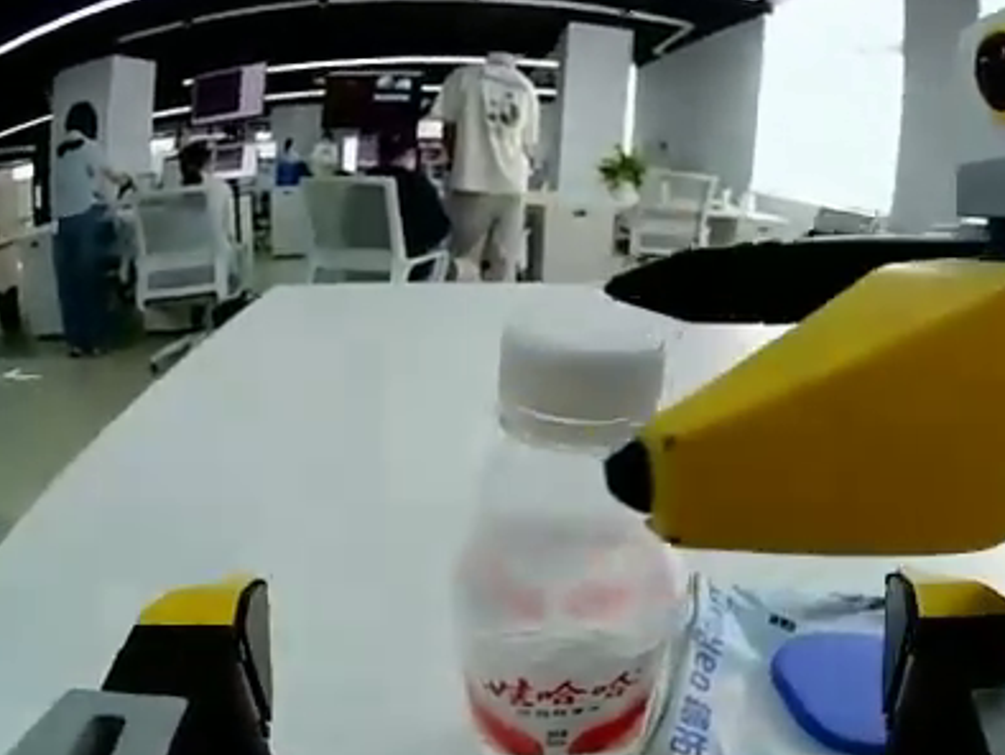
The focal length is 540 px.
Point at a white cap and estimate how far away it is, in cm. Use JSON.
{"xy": [585, 363], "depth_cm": 9.4}
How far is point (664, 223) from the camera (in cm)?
314.4
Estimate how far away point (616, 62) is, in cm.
508.0
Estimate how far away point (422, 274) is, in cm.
217.6
